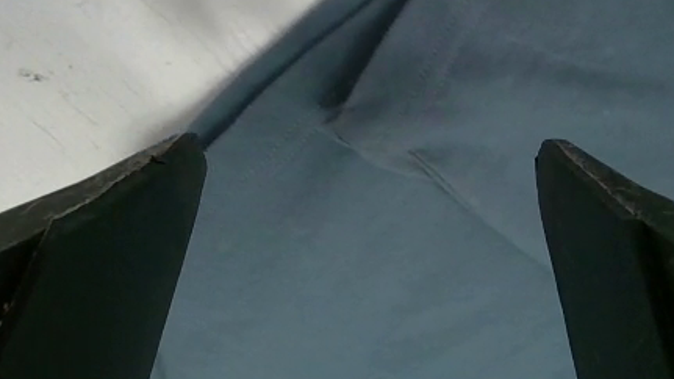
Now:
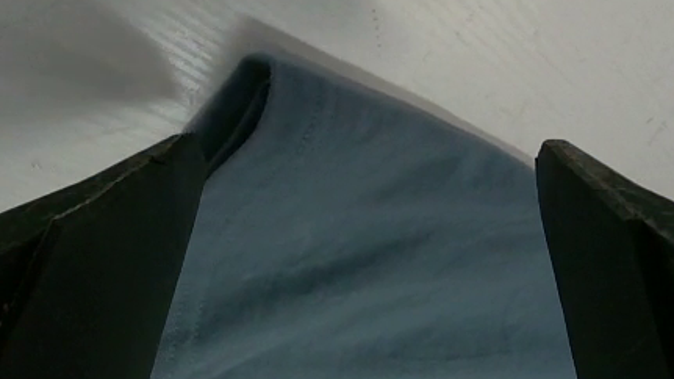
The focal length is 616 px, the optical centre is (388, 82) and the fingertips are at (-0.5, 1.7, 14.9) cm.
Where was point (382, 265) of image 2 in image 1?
[640, 97]
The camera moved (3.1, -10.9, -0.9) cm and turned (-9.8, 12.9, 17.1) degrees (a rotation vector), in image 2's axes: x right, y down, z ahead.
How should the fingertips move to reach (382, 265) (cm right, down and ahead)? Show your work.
Match in image 1: (640, 97)
Lens distortion: small
With the camera's turn undone = (640, 97) rotated by (9.8, -12.9, -17.1) degrees = (473, -58)
Parallax in y = -58 - 265 = -323 px
Pixels from centre = -58 - 82 = -140 px
Depth = (focal length * move down - pixels from centre * move ahead) / parallax = (616 * (-10.9) - (-140) * (-0.9)) / (-323) = (-6714.4 - 126) / (-323) = -6840.4 / (-323) = 21.2 cm
Right of the camera = (x - centre x) * depth / focal length = (382 - 388) * 21.2 / 616 = -0.2 cm
Down from the camera = (y - centre y) * depth / focal length = (265 - 82) * 21.2 / 616 = 6.3 cm
Offset = (right, down, depth) - fingertips = (-0.2, 6.3, 21.2) - (-0.5, 1.7, 14.9) = (0.3, 4.6, 6.3) cm
Would the fingertips close on that exact spot? no
